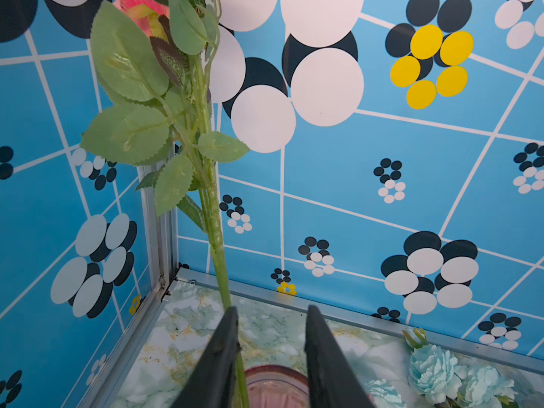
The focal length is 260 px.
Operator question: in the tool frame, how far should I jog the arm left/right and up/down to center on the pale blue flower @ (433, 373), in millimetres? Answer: 232 mm right and 305 mm down
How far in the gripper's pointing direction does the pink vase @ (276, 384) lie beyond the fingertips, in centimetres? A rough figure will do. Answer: Roughly 4 cm
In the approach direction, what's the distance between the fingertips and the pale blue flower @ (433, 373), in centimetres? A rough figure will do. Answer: Roughly 14 cm
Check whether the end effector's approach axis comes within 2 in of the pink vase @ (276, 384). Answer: No
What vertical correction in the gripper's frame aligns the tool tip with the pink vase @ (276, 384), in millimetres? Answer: 115 mm down
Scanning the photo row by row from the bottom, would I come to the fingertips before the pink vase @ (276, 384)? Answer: No
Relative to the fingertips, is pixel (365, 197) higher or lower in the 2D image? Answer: Higher
